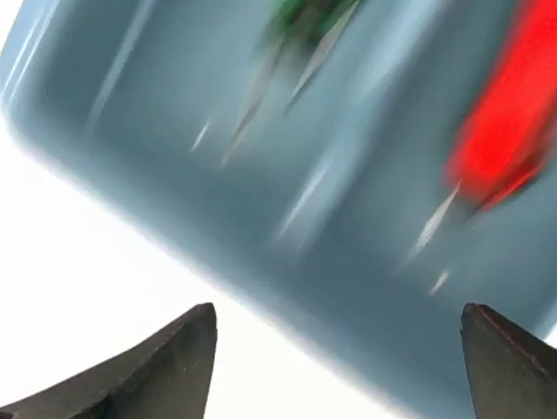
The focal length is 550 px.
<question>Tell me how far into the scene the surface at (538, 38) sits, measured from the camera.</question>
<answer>~235 mm.</answer>
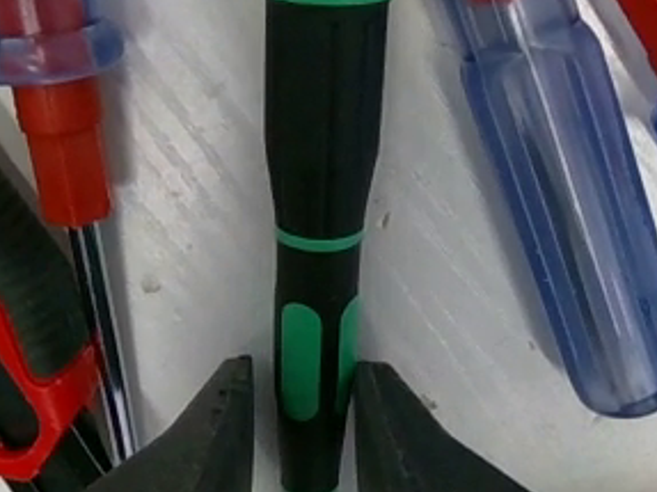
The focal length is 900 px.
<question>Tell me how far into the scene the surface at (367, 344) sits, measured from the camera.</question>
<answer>~146 mm.</answer>
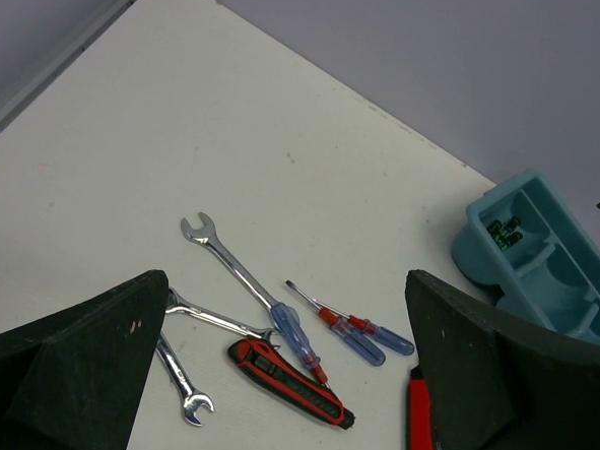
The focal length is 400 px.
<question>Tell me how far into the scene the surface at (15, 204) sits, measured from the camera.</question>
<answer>~383 mm.</answer>
